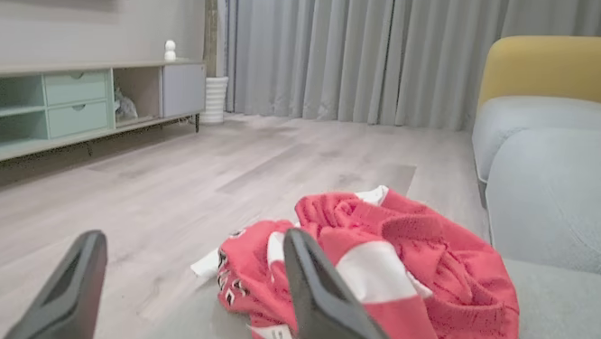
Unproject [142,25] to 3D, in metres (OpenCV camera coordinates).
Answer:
(-1.063, -0.984, 2.929)

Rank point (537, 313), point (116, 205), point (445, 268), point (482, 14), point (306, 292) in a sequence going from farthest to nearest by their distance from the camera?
point (482, 14) > point (116, 205) > point (537, 313) > point (445, 268) > point (306, 292)

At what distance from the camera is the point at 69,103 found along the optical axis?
76.76 inches

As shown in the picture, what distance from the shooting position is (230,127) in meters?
3.461

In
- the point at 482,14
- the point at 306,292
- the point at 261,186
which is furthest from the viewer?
the point at 482,14

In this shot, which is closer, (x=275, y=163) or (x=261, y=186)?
(x=261, y=186)

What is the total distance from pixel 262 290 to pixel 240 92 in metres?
3.975

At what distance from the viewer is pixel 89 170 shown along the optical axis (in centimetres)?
207.4

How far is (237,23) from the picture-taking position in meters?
4.060

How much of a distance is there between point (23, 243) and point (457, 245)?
130.8cm

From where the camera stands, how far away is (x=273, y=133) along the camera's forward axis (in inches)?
127.34

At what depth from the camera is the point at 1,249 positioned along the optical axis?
118.5 centimetres

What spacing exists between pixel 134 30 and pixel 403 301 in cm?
300.5

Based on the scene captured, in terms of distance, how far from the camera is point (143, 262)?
47.48 inches

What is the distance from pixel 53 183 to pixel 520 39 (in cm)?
265.2

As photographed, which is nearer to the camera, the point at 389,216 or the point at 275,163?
the point at 389,216

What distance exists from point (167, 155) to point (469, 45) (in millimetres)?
2421

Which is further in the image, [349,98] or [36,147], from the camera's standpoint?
[349,98]

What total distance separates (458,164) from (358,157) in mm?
511

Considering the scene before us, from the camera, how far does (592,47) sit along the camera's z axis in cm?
268.6

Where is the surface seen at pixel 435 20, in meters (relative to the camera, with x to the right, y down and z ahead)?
(0.965, -1.094, 3.679)

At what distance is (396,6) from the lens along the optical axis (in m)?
3.722

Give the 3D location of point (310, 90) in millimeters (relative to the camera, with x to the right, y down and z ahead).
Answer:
(71, -673, 4014)
